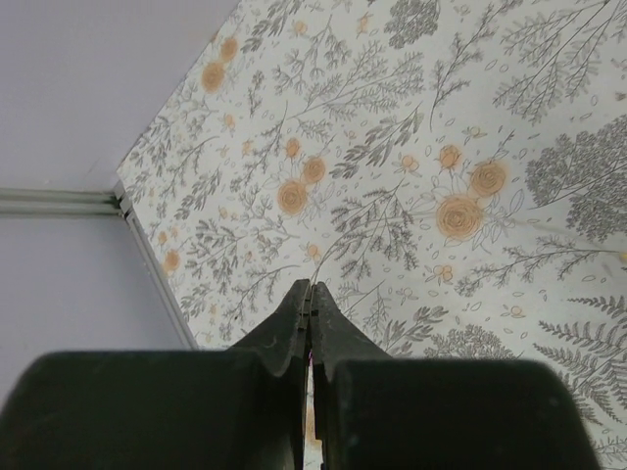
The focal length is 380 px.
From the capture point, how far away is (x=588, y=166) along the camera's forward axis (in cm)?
29.3

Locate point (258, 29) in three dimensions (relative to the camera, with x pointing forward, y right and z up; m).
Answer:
(0.453, -0.068, 0.250)

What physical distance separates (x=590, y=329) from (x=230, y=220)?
0.385 metres

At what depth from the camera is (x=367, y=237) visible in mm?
390

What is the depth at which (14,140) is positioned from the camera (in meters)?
0.462

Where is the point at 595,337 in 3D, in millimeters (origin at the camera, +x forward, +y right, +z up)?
(294, 218, -77)

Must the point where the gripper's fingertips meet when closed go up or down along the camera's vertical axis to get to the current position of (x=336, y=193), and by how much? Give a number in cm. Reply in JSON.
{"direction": "up", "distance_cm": 6.7}

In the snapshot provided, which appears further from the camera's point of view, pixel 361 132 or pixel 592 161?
pixel 361 132

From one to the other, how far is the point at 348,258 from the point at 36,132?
41.6 centimetres

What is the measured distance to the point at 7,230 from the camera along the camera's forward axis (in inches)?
20.11

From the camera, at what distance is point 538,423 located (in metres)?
0.031

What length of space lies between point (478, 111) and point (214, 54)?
341 mm

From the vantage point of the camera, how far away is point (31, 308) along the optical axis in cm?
47.8

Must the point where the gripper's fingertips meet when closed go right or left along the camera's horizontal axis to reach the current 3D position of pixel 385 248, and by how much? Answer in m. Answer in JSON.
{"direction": "right", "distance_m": 0.072}

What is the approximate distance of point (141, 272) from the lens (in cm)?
62.7

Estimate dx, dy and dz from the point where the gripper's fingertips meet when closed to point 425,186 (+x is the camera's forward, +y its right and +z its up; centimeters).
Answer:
(20.9, 10.6, 6.8)

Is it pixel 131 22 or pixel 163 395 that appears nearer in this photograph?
pixel 163 395

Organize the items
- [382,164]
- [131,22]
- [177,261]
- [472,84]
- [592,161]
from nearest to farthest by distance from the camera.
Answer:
1. [592,161]
2. [472,84]
3. [382,164]
4. [131,22]
5. [177,261]

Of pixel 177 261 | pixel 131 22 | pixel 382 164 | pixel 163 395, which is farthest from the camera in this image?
pixel 177 261

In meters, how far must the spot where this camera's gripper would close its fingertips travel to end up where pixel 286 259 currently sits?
0.295

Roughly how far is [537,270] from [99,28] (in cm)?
49.4

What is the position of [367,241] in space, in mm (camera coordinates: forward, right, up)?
(390, 54, -3)

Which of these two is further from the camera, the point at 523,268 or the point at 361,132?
the point at 361,132

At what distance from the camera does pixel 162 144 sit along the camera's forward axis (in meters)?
0.549

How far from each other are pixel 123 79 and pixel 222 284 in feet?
0.936

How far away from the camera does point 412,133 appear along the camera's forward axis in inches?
14.26

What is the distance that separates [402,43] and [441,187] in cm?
14.5
